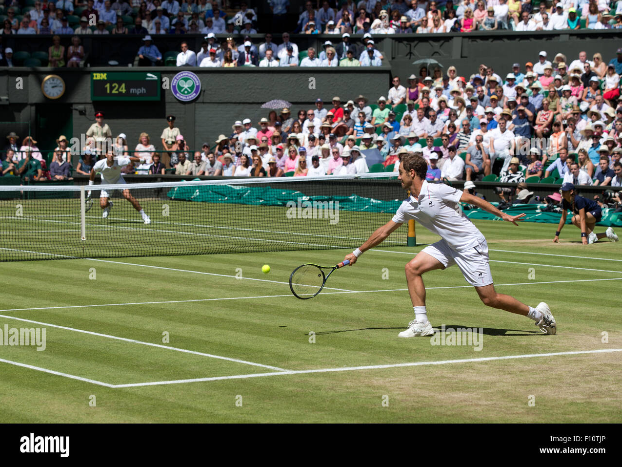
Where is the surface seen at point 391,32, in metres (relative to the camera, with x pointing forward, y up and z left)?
(35.43, 7.55, -3.03)

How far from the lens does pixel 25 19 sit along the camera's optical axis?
37990 millimetres

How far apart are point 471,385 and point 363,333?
2528mm

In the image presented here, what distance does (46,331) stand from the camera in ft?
35.0

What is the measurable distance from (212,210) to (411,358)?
20.6 m

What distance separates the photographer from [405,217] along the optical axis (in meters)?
10.3

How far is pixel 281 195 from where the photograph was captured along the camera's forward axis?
30.0 meters

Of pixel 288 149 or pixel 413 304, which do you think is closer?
pixel 413 304

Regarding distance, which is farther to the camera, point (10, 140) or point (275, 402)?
point (10, 140)

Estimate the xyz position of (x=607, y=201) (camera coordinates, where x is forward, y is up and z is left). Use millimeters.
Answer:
(24424, 831, -7699)

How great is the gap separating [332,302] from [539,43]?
21.7m

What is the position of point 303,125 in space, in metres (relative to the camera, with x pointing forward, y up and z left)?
(32.53, 3.72, 0.25)

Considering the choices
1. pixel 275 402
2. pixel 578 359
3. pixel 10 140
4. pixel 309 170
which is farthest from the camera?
pixel 10 140

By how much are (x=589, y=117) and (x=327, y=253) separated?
11497mm

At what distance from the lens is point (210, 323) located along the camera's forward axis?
36.9 feet

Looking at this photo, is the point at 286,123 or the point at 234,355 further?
the point at 286,123

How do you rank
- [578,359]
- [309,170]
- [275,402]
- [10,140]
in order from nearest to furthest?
[275,402], [578,359], [309,170], [10,140]

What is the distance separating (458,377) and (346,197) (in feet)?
64.7

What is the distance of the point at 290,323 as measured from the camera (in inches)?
443

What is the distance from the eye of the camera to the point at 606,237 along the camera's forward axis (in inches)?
816

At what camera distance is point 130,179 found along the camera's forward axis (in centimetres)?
3489

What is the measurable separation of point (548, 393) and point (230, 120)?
30.2m

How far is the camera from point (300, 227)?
24.2 metres
